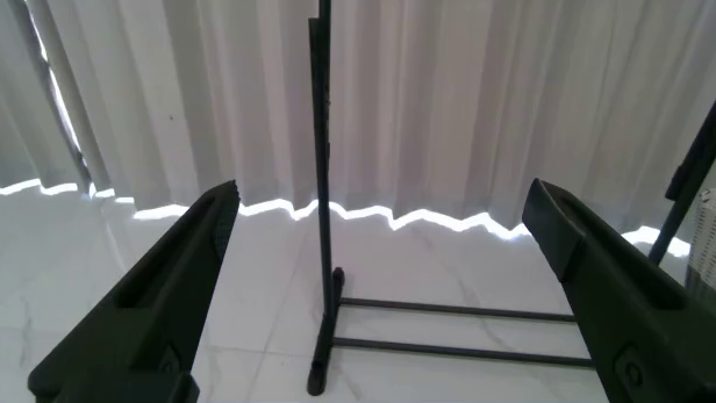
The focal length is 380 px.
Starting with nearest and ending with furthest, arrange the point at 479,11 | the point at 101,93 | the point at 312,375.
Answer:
1. the point at 312,375
2. the point at 479,11
3. the point at 101,93

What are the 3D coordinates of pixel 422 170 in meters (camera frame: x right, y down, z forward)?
(0.228, -0.110, 1.336)

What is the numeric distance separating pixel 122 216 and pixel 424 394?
1.179 metres

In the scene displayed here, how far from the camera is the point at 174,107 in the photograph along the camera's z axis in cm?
123.8

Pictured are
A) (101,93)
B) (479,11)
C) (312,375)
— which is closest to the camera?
(312,375)

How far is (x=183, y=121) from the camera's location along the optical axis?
1261 mm

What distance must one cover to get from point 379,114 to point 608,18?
694 millimetres

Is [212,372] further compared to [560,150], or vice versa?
[560,150]

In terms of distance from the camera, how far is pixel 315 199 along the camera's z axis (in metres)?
1.418

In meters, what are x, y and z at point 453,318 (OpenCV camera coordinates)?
(0.262, 0.321, 1.033)

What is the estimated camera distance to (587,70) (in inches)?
44.42

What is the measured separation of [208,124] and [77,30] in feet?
1.581

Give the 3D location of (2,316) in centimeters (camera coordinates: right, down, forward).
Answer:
(-93.9, 30.4, 97.9)

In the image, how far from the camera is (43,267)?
3.702ft

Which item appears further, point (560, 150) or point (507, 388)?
point (560, 150)

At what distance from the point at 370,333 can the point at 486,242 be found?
0.573 metres

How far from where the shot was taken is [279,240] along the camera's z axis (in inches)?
50.27

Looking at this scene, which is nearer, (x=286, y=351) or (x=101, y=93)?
(x=286, y=351)

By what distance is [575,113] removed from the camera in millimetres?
1192

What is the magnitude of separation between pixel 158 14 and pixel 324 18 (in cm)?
74.9

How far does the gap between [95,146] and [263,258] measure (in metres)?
0.811

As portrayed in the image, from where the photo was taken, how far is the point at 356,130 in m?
1.271

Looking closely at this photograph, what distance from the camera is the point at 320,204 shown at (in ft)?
2.635
